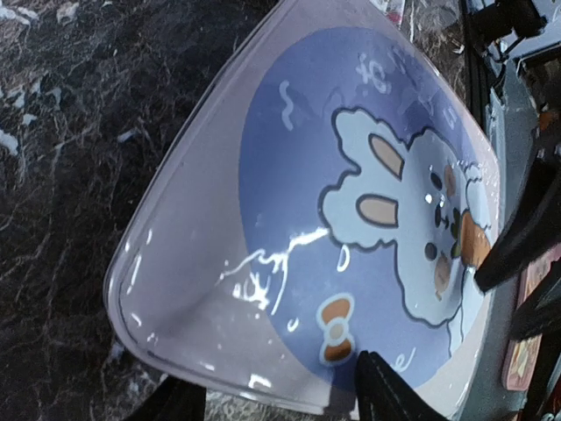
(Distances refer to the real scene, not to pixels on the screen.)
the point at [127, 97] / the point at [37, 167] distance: 5 centimetres.
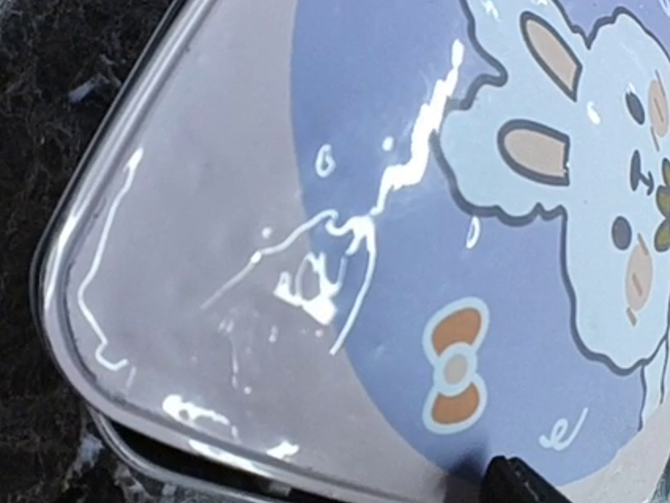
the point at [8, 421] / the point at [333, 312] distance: 10 centimetres.
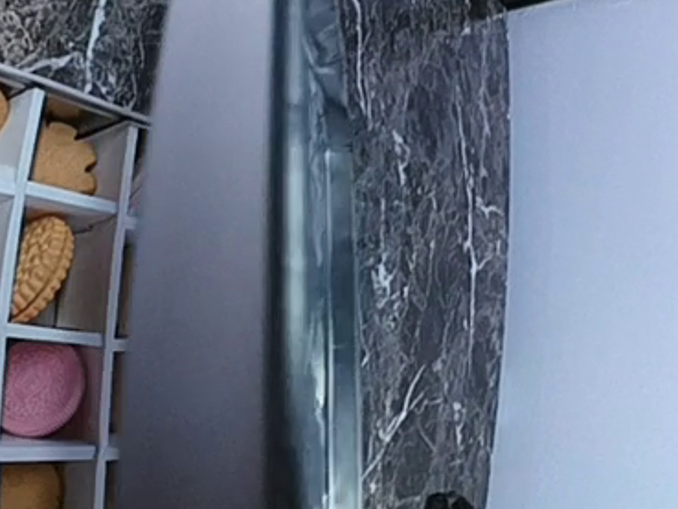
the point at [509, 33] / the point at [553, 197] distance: 24 centimetres.
